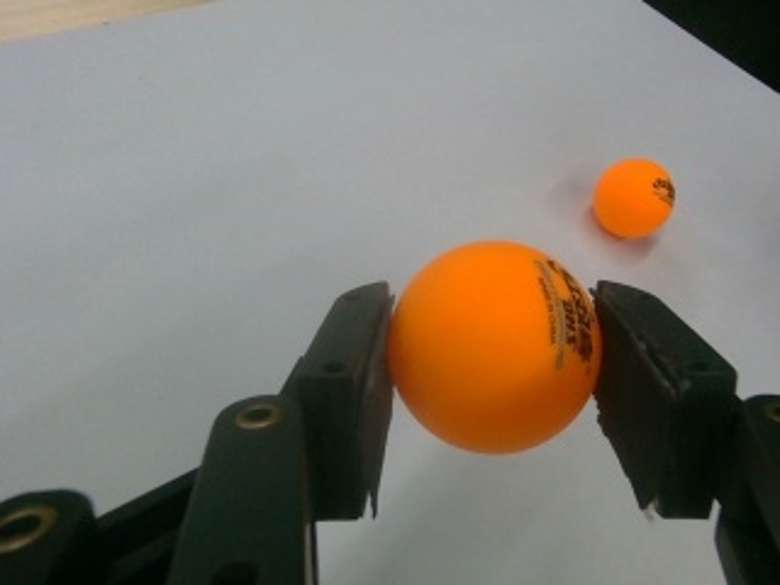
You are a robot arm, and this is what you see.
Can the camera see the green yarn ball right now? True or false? false
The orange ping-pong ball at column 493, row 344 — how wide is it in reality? 3.3 centimetres
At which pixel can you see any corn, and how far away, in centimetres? not in frame
